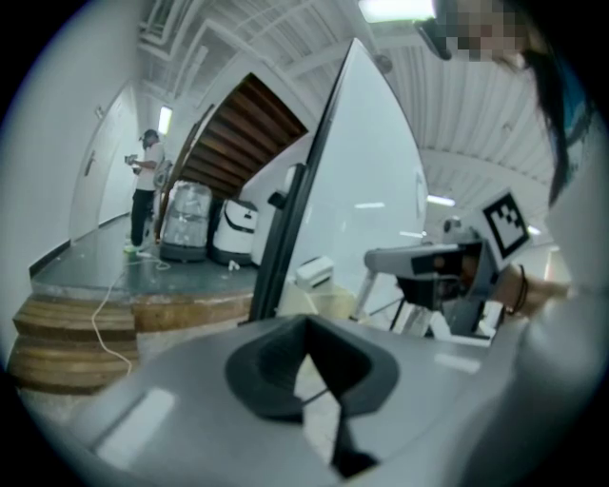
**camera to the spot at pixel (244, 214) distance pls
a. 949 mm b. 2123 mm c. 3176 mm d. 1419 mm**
b

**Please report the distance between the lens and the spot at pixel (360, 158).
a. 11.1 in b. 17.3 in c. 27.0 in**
a

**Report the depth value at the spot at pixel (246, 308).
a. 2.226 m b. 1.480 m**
b

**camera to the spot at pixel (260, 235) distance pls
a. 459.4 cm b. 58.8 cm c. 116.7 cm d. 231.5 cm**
d

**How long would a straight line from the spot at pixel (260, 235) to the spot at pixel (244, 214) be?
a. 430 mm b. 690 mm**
a

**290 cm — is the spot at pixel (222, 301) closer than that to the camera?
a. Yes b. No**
a

